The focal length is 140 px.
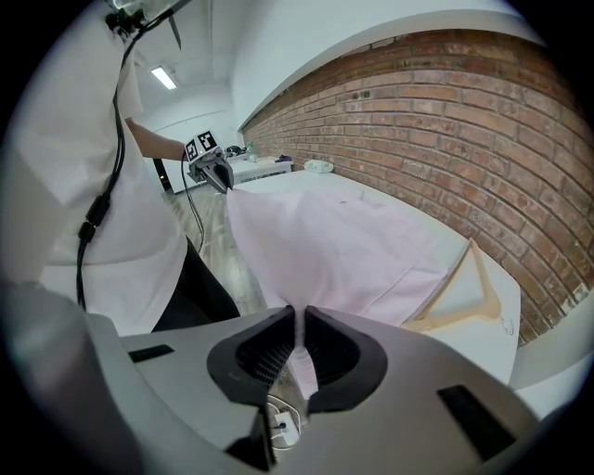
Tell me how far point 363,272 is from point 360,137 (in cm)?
67.1

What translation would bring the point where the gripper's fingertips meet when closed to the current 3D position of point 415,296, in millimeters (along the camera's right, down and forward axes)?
(212, 49, 94)

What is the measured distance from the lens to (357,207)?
41.6 centimetres

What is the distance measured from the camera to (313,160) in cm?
82.7

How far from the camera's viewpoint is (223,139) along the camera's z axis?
10.845 feet

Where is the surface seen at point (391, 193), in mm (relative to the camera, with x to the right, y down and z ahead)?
(403, -207, 547)

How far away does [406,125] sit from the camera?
363 mm

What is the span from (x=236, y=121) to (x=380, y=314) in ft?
16.480

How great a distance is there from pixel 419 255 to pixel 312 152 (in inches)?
39.46

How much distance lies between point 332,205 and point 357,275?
253mm

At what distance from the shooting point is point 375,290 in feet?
0.715

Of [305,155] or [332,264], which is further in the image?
[305,155]

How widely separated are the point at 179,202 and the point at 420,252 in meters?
4.562

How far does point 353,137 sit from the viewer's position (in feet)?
1.987

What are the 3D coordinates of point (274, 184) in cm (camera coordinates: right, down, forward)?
(-13.8, -29.1, 69.8)

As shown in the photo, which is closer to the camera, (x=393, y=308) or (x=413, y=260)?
(x=393, y=308)

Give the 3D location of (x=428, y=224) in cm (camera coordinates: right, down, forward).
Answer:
(39.8, -4.6, 34.8)

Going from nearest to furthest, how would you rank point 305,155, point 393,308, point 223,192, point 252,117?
1. point 393,308
2. point 223,192
3. point 305,155
4. point 252,117

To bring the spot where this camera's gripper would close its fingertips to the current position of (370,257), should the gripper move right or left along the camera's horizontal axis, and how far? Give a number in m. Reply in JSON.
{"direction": "right", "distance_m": 0.151}

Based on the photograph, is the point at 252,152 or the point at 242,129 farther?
the point at 242,129

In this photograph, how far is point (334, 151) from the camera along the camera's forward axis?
0.763 meters

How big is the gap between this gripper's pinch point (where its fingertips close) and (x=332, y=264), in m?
0.162

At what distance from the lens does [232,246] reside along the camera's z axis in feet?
5.077

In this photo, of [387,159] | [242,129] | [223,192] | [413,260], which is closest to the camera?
[413,260]

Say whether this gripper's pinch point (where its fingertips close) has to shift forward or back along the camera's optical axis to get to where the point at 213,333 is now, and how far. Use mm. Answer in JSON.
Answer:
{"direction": "back", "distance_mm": 48}

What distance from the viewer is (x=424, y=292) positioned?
0.202 metres

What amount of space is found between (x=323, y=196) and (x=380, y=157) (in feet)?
1.157
